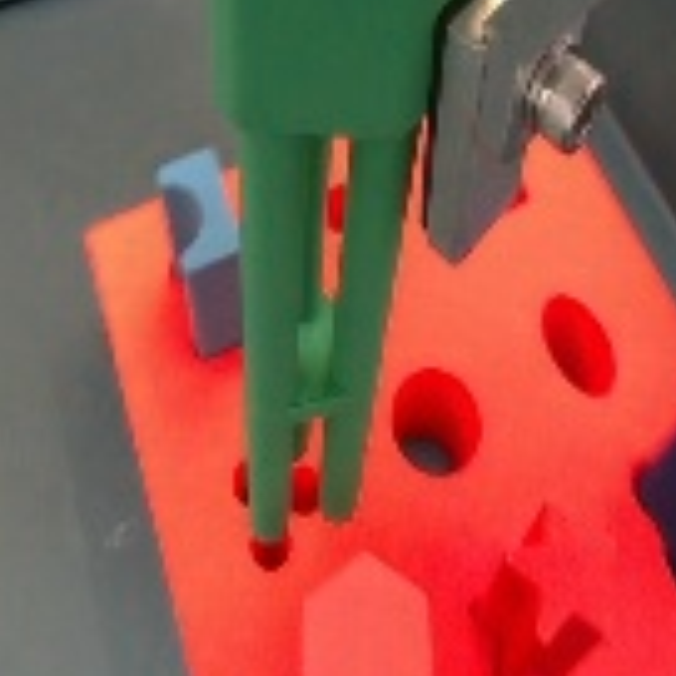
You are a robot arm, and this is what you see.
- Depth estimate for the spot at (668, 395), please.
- 32.2 cm from the camera.
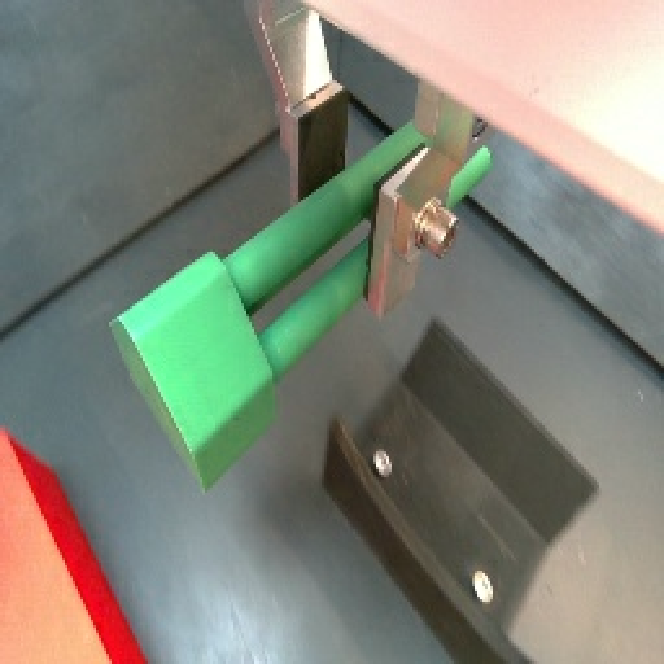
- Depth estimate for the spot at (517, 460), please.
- 24.8 cm from the camera.
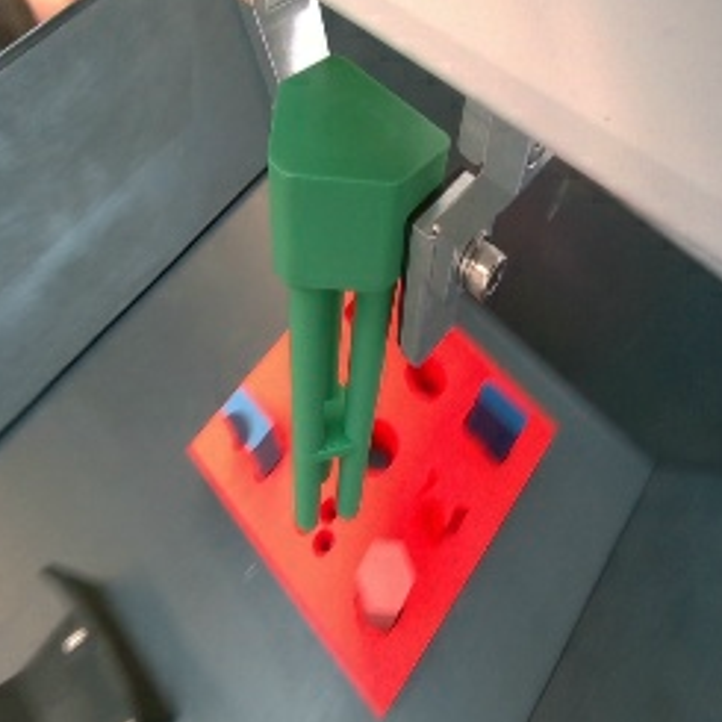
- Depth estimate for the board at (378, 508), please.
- 37.9 cm from the camera.
